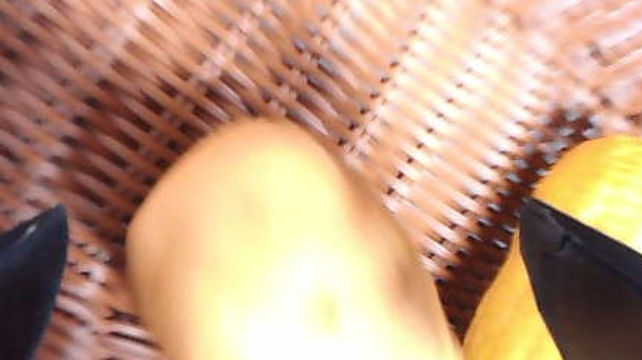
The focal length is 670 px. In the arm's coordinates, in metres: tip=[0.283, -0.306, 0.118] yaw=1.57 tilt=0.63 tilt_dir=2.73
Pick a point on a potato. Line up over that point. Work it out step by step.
Potato: at (285, 295)
Going straight down, the gripper lands at: (284, 225)
Gap right in the picture ≈ -0.001 m
Gap up in the picture ≈ -0.014 m
Picture right, in the arm's axes = (cos(yaw), sin(yaw)) = (cos(1.57), sin(1.57)) = (0.001, 1.000)
Picture up, in the arm's axes = (-sin(yaw), cos(yaw)) = (-1.000, 0.001)
Move = gap right * picture right + gap up * picture up = -0.001 * (0.001, 1.000) + (-0.014) * (-1.000, 0.001) = (0.014, -0.001) m
Goal = tip + move = (0.283, -0.306) + (0.014, -0.001) = (0.297, -0.307) m
Distance to move = sqrt(0.014^2 + (-0.001)^2) = 0.014 m
Lined up already (within 0.02 m)? 0.014 < 0.02, so yes
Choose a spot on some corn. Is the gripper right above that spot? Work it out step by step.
Corn: at (611, 206)
Going straight down, the gripper lands at: (284, 225)
Gap right in the picture ≈ 0.096 m
Gap up in the picture ≈ 0.005 m
Picture right, in the arm's axes = (cos(yaw), sin(yaw)) = (cos(1.57), sin(1.57)) = (0.001, 1.000)
Picture up, in the arm's axes = (-sin(yaw), cos(yaw)) = (-1.000, 0.001)
Move = gap right * picture right + gap up * picture up = 0.096 * (0.001, 1.000) + 0.005 * (-1.000, 0.001) = (-0.005, 0.096) m
Goal = tip + move = (0.283, -0.306) + (-0.005, 0.096) = (0.278, -0.210) m
Distance to move = sqrt((-0.005)^2 + 0.096^2) = 0.096 m
Lined up (within 0.02 m)? 0.096 >= 0.02, so no
